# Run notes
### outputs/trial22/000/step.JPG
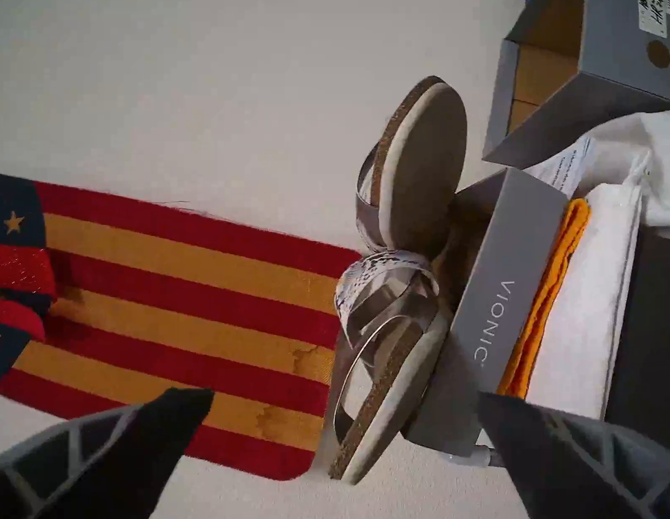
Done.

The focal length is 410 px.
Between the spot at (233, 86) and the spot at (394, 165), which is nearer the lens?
It looks like the spot at (394, 165) is nearer.

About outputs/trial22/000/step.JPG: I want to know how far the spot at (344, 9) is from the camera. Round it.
Looks like 61 cm.

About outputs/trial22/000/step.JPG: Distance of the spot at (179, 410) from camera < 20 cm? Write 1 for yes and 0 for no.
1

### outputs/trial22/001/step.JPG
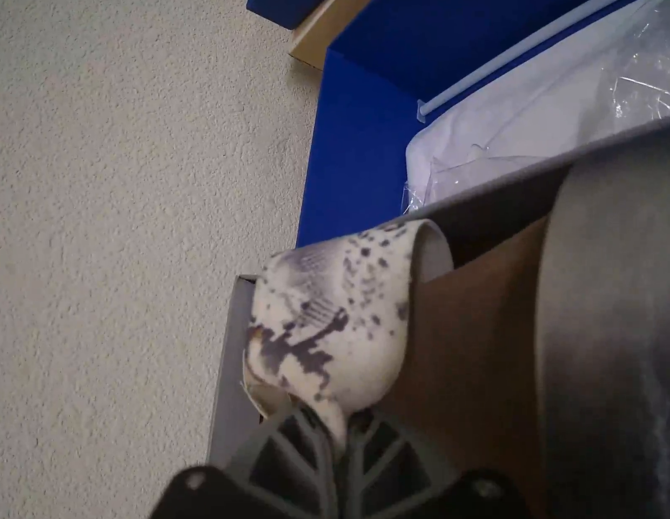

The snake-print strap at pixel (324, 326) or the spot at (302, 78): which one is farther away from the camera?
The spot at (302, 78) sits farther back.

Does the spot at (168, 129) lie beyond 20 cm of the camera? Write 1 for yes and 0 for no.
1

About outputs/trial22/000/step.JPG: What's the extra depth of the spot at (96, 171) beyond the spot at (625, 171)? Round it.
That's about 31 cm.

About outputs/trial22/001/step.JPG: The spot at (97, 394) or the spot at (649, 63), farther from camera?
The spot at (97, 394), by depth.

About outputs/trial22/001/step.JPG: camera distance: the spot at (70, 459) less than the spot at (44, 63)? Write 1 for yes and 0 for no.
1

